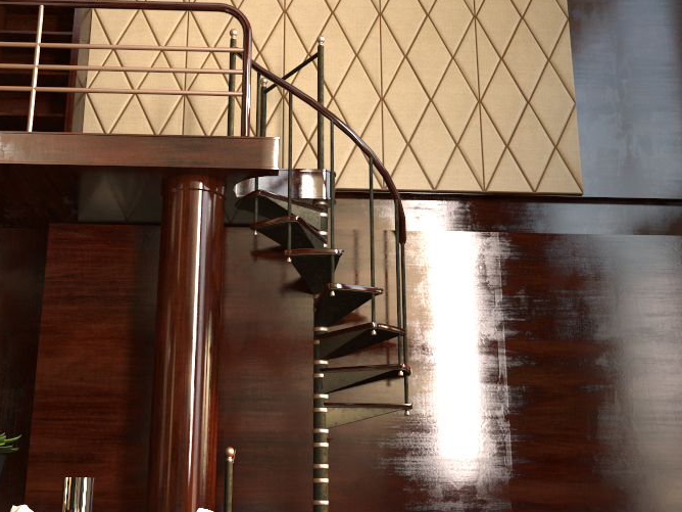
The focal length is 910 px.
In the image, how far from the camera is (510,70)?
5685 millimetres

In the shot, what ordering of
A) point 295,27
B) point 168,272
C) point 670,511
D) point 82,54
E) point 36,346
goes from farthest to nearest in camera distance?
point 295,27 > point 82,54 > point 36,346 > point 670,511 > point 168,272

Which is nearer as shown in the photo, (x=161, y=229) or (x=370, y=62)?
(x=161, y=229)

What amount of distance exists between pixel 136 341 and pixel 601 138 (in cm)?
309

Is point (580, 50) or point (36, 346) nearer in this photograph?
point (36, 346)

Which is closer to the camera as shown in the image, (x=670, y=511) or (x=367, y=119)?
(x=670, y=511)

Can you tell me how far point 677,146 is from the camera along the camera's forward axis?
5677 mm

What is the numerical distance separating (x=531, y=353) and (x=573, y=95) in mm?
1869

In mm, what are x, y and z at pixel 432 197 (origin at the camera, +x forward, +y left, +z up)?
(5523, -552, 354)

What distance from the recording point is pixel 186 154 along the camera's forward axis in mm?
4251

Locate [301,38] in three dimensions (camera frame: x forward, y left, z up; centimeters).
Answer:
(562, 25, 136)

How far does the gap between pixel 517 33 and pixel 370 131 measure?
1.17 metres

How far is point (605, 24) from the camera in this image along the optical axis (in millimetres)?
5864

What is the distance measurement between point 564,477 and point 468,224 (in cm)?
165

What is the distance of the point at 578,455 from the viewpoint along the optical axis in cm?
453

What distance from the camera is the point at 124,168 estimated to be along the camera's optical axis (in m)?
4.23

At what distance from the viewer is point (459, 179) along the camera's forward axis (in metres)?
5.46

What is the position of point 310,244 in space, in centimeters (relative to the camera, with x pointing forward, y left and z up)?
(451, 15, 6)

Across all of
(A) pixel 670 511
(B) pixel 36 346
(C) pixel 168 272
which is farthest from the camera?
(B) pixel 36 346

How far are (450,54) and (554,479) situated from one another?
2.66 meters

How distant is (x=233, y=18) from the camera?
562 cm

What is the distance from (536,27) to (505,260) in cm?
183

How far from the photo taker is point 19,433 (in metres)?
4.84
